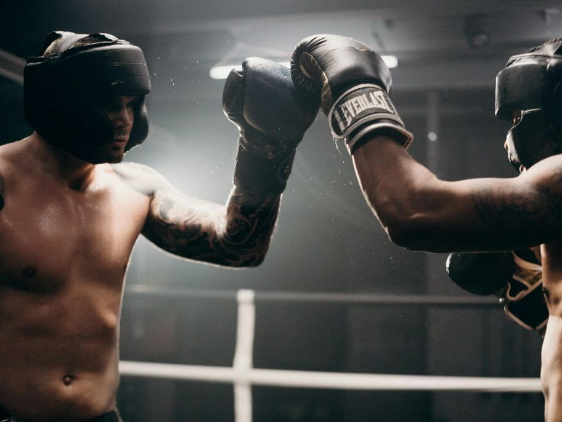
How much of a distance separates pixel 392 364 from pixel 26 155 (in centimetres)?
317

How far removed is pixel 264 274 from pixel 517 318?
3224 millimetres

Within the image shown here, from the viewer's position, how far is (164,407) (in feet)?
15.0

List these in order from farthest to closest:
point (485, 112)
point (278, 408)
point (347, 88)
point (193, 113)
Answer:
point (278, 408) → point (485, 112) → point (193, 113) → point (347, 88)

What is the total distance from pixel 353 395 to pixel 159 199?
8.93ft

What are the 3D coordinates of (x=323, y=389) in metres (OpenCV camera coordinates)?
(0.34, 1.42, 4.33)

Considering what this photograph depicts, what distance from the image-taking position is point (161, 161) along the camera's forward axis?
2537mm

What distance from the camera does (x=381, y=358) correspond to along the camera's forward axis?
159 inches

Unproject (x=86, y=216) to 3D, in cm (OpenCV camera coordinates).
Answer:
(-55, 1, 152)

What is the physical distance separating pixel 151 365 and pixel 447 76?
6.93ft

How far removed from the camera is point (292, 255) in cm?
424

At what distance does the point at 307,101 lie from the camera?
1503 mm

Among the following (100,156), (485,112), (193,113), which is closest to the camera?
(100,156)

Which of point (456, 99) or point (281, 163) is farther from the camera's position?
point (456, 99)

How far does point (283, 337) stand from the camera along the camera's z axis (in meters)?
4.70

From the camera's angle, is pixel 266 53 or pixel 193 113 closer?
pixel 266 53

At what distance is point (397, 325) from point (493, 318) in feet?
2.36

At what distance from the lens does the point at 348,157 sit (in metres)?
1.66

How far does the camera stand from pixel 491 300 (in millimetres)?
2807

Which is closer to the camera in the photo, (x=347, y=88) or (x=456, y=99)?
(x=347, y=88)

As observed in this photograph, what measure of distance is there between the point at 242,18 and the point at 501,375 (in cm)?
279

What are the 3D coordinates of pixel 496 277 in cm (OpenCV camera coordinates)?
(64, 20, 161)

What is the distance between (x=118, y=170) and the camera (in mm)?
1711
